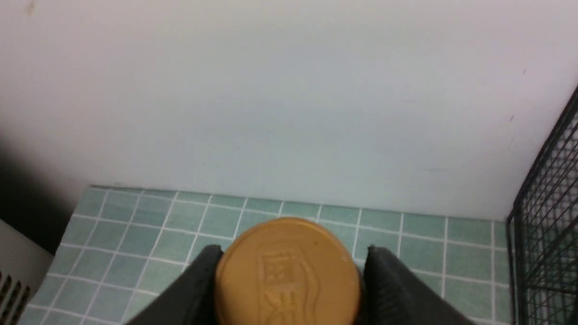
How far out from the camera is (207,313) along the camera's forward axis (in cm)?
9.0

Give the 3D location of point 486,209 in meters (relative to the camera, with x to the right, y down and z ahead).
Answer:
(0.212, 0.051, 0.464)

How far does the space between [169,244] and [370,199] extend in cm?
25.0

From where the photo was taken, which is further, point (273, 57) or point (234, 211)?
point (234, 211)

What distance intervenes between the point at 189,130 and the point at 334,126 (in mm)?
155

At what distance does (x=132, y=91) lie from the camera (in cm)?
41.5

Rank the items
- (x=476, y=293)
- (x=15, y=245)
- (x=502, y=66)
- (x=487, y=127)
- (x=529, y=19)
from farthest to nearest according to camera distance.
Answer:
(x=15, y=245) → (x=476, y=293) → (x=487, y=127) → (x=502, y=66) → (x=529, y=19)

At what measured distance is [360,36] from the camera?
308 mm

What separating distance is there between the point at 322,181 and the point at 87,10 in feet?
0.915

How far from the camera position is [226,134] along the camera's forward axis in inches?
17.42

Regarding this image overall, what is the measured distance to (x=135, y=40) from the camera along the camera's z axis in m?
0.357

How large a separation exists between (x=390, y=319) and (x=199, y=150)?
0.408 metres

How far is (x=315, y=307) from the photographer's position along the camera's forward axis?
0.084 meters

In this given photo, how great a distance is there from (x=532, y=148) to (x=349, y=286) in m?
0.348

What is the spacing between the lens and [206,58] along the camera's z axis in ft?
1.173

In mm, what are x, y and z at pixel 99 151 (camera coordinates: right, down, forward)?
(-231, -14, 526)

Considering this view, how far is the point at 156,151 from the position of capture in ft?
1.637

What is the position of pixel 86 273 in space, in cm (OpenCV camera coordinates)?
(-24.6, 13.5, 52.1)

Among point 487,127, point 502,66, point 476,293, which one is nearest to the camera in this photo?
point 502,66

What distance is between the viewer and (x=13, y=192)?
67.4 cm

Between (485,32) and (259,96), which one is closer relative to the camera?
(485,32)

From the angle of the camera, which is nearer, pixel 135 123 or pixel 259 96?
pixel 259 96

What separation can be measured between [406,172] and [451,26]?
0.180m
